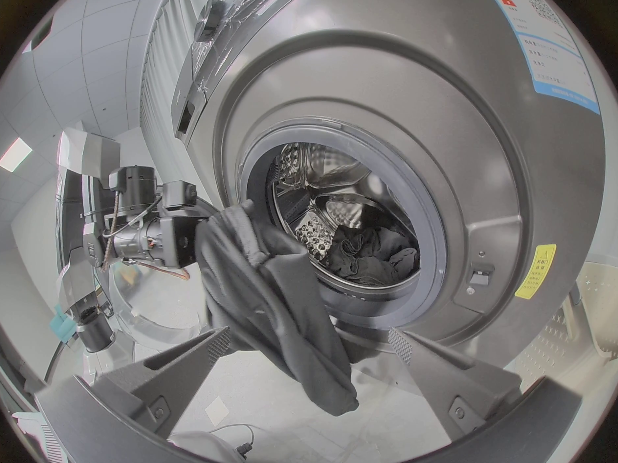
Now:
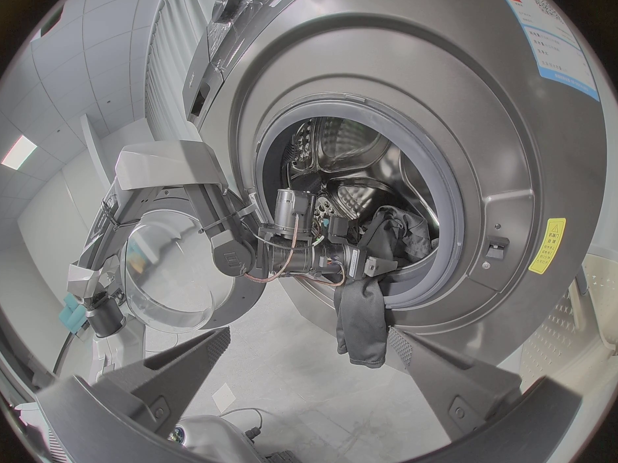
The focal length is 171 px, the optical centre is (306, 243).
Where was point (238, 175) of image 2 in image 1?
[224, 193]
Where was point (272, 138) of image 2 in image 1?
[254, 160]
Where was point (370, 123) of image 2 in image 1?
[347, 150]
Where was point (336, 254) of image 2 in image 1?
moved
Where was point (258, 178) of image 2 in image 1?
[242, 197]
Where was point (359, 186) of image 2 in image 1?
[348, 202]
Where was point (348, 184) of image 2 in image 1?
[336, 200]
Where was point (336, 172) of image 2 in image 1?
[325, 188]
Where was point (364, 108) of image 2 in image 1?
[341, 134]
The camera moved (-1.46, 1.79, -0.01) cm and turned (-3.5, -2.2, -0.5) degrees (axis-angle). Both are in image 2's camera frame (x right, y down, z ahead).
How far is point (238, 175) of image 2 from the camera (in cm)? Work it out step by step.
In image 1: (224, 193)
Lens distortion: too large to triangulate
Depth by eye: about 32.1 cm
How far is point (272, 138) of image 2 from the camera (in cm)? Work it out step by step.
In image 1: (254, 160)
Lens distortion: too large to triangulate
Depth by eye: about 19.8 cm
